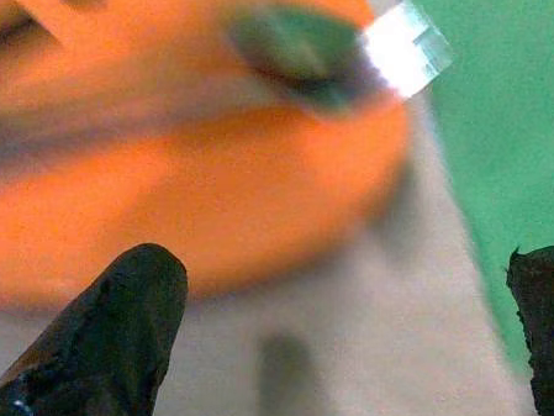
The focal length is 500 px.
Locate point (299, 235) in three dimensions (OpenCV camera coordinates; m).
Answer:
(0.007, 0.009, 0.157)

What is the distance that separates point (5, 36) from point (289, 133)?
0.096m

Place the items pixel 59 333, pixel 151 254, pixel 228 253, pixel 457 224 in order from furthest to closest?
pixel 457 224 → pixel 228 253 → pixel 151 254 → pixel 59 333

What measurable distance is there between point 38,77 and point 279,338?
111 millimetres

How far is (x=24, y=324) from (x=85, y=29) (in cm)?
10.0

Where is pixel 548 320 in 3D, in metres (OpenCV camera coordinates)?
(0.047, 0.019, 0.082)

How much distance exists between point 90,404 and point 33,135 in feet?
0.369

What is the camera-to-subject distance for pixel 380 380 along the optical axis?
0.502 feet

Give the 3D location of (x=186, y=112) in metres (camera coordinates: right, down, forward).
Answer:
(-0.029, -0.031, 0.168)

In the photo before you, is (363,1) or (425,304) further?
(363,1)

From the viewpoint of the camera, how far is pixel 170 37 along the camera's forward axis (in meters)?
0.182

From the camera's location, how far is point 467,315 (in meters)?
0.170

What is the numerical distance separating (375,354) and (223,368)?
49 mm

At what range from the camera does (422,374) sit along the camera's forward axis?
15.7cm

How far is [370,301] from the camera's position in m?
0.164

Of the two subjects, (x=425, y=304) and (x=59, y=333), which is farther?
(x=425, y=304)

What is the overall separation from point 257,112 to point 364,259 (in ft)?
0.207

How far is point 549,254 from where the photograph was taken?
8.6 cm

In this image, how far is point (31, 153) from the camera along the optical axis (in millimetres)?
151

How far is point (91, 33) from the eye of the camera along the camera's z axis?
0.578ft

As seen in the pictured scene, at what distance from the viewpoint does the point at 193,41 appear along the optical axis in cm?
18.3

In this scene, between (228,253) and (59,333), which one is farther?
(228,253)

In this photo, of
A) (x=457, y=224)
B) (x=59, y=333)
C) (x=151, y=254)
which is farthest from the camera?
(x=457, y=224)
